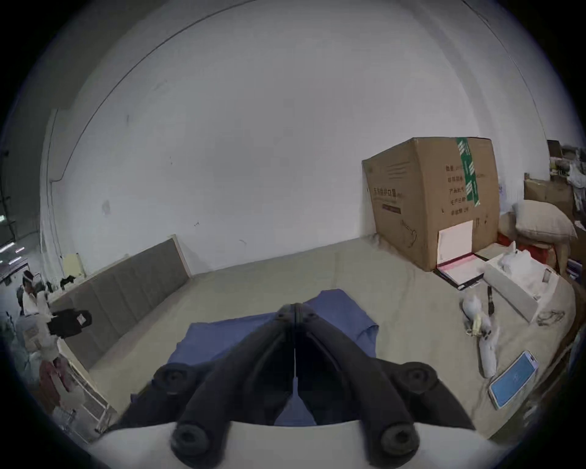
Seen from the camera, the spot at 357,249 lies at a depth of 0.941 m.
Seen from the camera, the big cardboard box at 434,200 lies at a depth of 0.463 m.
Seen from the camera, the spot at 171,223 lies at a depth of 1.219 m.
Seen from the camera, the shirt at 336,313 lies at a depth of 0.489 m.
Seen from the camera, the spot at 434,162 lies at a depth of 0.429 m.
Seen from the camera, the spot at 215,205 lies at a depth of 1.152 m.
